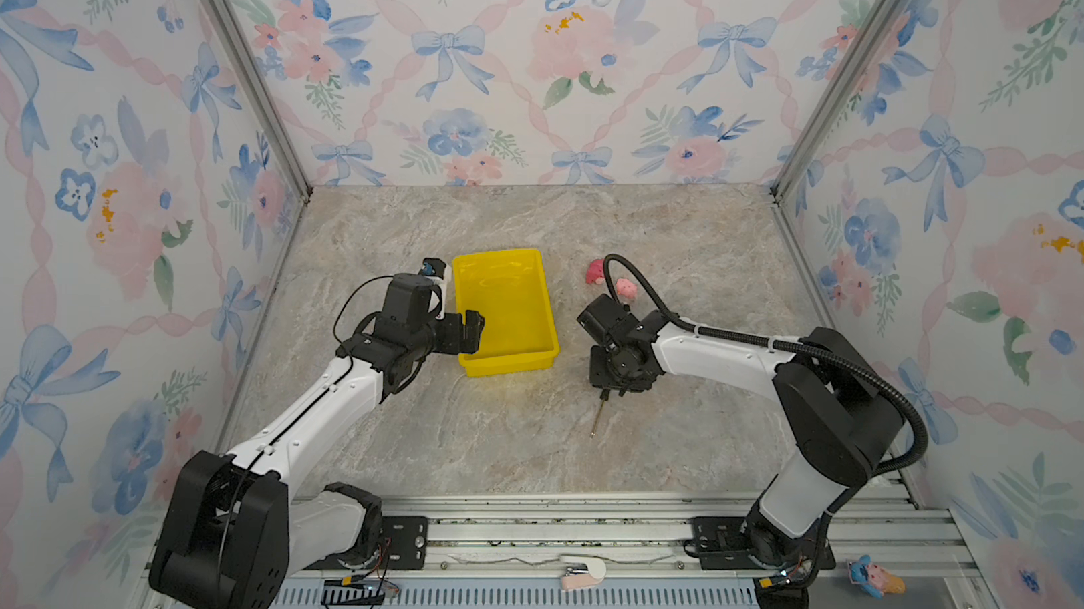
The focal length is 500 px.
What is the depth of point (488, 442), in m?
0.854
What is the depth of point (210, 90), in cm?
89.6
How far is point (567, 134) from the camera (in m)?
1.143
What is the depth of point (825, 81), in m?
1.028
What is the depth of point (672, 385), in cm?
91.5
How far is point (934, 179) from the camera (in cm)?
81.3
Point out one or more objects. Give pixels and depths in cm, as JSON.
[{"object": "white pink clip", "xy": [582, 571], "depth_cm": 71.9}]
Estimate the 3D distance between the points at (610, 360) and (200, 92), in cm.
83.1
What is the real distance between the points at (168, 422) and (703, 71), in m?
1.144
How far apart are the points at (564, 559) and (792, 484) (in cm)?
34.8
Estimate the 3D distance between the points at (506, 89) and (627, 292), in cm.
49.1
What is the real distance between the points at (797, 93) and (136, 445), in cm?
132.7
